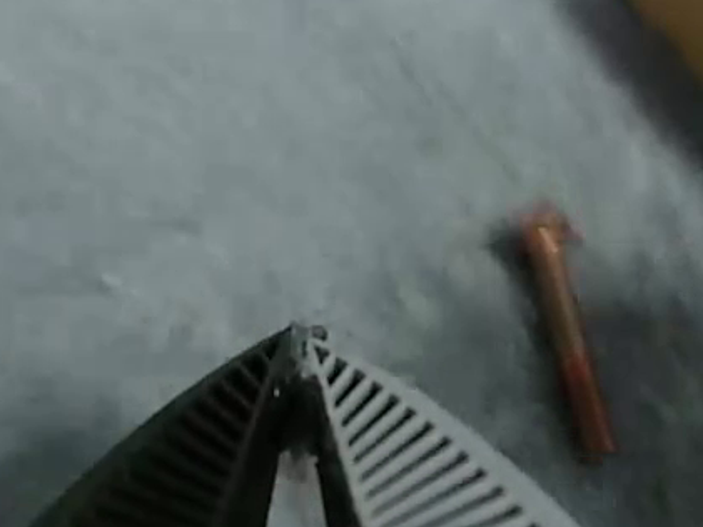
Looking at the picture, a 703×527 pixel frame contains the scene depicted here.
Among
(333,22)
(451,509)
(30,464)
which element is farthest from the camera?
(333,22)

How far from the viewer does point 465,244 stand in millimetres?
255

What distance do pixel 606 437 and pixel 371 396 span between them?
118mm

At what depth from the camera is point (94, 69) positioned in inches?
12.62

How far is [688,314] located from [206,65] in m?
0.209

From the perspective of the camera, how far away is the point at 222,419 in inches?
4.34

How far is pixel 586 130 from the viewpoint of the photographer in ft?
0.919

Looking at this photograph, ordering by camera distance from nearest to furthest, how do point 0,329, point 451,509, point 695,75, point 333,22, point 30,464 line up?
point 451,509, point 30,464, point 0,329, point 695,75, point 333,22

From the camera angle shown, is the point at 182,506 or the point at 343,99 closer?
the point at 182,506

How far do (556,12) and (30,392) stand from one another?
9.94 inches

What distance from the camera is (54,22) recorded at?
34.1cm

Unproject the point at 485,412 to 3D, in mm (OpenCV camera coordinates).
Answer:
(39, 44, 222)

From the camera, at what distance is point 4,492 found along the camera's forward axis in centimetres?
22.0

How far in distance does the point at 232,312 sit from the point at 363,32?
5.67 inches

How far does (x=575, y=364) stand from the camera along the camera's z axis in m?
0.220

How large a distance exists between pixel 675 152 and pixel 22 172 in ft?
0.801

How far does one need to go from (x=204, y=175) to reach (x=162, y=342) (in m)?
0.070

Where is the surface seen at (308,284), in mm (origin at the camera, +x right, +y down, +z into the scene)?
(-15, 7, 251)

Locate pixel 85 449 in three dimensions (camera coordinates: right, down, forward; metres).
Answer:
(-0.079, 0.056, 0.225)

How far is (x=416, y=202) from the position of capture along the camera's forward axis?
267 millimetres

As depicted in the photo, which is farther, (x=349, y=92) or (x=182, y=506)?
(x=349, y=92)

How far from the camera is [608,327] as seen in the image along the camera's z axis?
0.234 m

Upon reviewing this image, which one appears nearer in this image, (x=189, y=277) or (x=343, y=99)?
(x=189, y=277)
